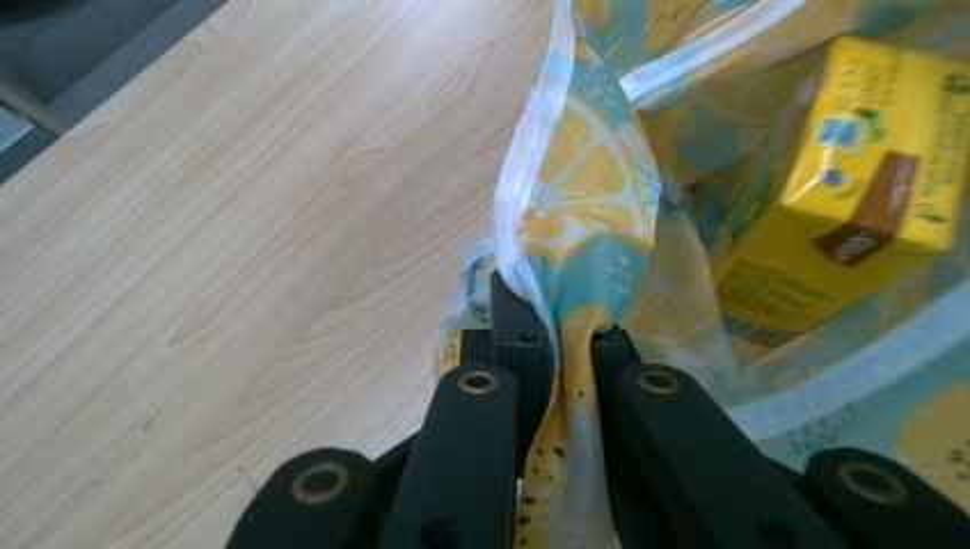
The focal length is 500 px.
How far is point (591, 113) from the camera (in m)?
0.104
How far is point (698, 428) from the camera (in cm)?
6.2
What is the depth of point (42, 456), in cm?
24.8
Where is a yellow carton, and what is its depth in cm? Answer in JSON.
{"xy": [843, 216], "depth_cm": 13.0}
